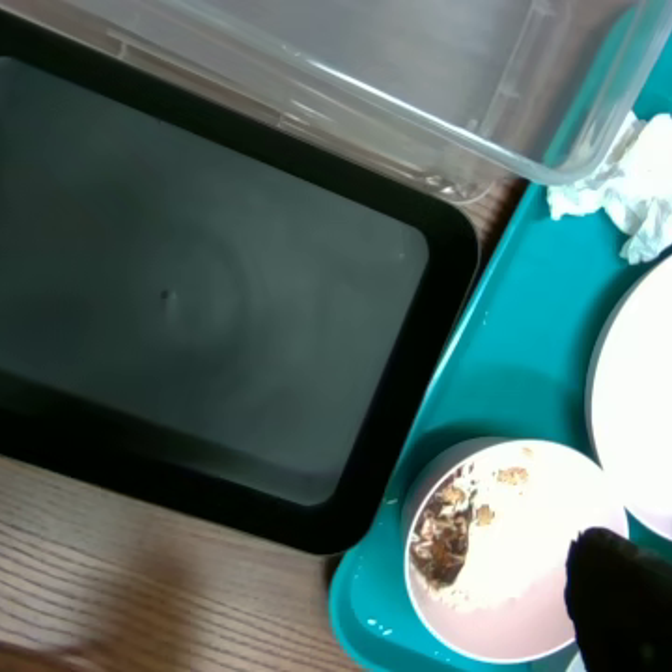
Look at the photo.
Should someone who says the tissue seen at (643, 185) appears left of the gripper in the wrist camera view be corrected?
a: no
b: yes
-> b: yes
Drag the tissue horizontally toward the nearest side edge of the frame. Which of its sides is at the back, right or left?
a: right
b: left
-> b: left
